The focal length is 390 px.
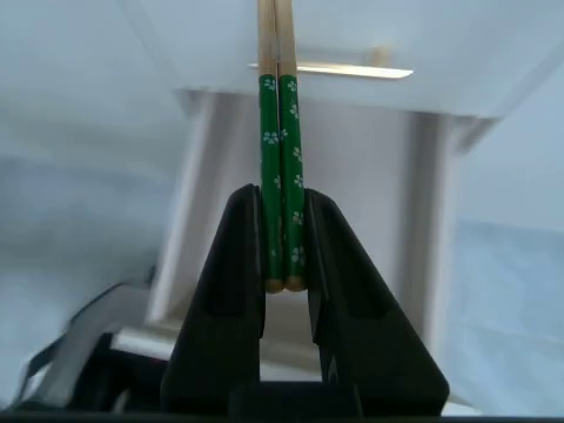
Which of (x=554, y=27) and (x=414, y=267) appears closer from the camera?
(x=554, y=27)

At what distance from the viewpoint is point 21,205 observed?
1070 mm

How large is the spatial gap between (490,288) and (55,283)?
44.89 inches

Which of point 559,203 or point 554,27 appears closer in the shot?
point 554,27

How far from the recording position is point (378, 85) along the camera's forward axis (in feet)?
1.43

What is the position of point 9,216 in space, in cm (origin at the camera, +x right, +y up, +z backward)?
(-80.6, -1.6, -106.7)

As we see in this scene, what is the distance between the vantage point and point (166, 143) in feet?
2.26

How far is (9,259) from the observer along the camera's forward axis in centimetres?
105.1

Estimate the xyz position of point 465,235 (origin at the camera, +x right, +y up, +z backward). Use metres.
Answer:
(0.454, -0.060, -0.985)

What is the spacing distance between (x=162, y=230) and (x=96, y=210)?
209 millimetres

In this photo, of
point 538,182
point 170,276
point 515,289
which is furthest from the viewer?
point 515,289

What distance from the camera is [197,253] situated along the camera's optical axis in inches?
22.88

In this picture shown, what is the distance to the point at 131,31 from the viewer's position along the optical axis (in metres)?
0.39

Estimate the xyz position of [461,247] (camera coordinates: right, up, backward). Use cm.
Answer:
(43.9, -8.9, -97.8)

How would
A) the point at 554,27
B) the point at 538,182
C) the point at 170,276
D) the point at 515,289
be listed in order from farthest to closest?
the point at 515,289, the point at 538,182, the point at 170,276, the point at 554,27

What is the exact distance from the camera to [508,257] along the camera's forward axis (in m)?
0.97

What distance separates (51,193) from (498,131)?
3.625 feet

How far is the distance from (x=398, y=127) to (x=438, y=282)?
11.60 inches

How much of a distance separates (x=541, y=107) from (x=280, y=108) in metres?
0.42

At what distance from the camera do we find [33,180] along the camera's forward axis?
107.7cm

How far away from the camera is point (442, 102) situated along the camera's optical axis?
0.46 metres

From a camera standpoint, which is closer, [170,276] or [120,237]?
[170,276]

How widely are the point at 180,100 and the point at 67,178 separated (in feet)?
2.41
